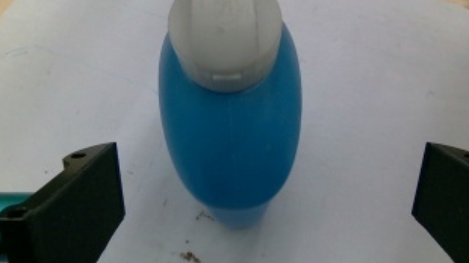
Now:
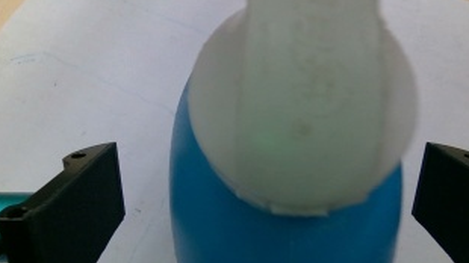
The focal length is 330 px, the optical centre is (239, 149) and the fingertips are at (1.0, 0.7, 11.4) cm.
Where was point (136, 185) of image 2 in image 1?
[126, 151]
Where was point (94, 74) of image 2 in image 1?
[82, 62]
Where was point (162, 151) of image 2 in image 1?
[147, 122]
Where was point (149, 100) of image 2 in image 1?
[132, 80]
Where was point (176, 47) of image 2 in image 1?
[152, 35]
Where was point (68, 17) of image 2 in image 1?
[55, 14]
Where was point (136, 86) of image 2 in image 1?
[120, 70]
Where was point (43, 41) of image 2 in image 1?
[33, 36]
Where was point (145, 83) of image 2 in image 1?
[128, 67]
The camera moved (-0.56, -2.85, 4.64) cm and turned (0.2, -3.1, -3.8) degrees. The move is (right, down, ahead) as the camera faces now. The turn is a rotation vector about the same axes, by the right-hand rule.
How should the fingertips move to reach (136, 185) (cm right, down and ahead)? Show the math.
In image 1: (126, 151)
Lens distortion: small
Corrected for the turn = (126, 151) rotated by (-0.2, 3.1, 3.8) degrees = (146, 145)
Disparity in y = 145 - 185 = -40 px
Pixels from centre = 145 - 149 = -4 px
Depth = (focal length * move down - pixels from centre * move ahead) / disparity = (330 * (-2.85) - (-4) * 4.64) / (-40) = (-940.5 - (-18.56)) / (-40) = -921.94 / (-40) = 23.0 cm
Right of the camera = (x - centre x) * depth / focal length = (136 - 239) * 23.0 / 330 = -7.2 cm
Down from the camera = (y - centre y) * depth / focal length = (185 - 149) * 23.0 / 330 = 2.5 cm
From the fingertips = (right, down, depth) - fingertips = (-7.2, 2.5, 23.0) - (1.0, 0.7, 11.4) = (-8.2, 1.8, 11.6) cm
Between the fingers? no
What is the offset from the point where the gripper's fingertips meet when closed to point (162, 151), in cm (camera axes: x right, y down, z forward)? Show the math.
In image 1: (147, 122)
Lens distortion: small
Corrected for the turn = (147, 122) rotated by (-0.2, 3.1, 3.8) degrees = (168, 118)
Disparity in y = 118 - 151 = -33 px
Pixels from centre = 118 - 149 = -31 px
Depth = (focal length * move down - pixels from centre * move ahead) / disparity = (330 * (-2.85) - (-31) * 4.64) / (-33) = (-940.5 - (-143.84)) / (-33) = -796.66 / (-33) = 24.1 cm
Right of the camera = (x - centre x) * depth / focal length = (162 - 239) * 24.1 / 330 = -5.6 cm
Down from the camera = (y - centre y) * depth / focal length = (151 - 149) * 24.1 / 330 = 0.1 cm
From the fingertips = (right, down, depth) - fingertips = (-5.6, 0.1, 24.1) - (1.0, 0.7, 11.4) = (-6.6, -0.6, 12.7) cm
Between the fingers? no
